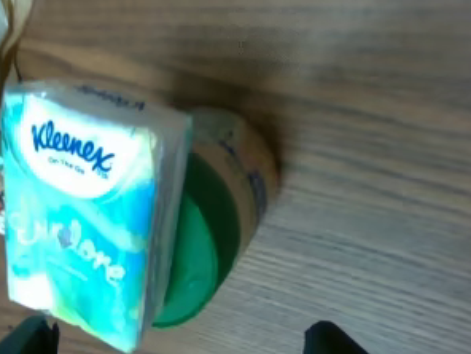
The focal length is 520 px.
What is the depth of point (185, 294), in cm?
17.8
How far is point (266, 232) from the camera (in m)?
0.253
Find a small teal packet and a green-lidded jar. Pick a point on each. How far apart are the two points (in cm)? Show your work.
Small teal packet: pixel (94, 142), depth ~ 14.0 cm
Green-lidded jar: pixel (233, 180), depth ~ 19.0 cm
Offset across the image ~ 4.3 cm
Depth offset = 19.0 - 14.0 = 5.0 cm
Distance = sqrt(offset across the image**2 + depth offset**2) = sqrt(4.3**2 + 5.0**2) = 6.6 cm
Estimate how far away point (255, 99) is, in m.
0.235
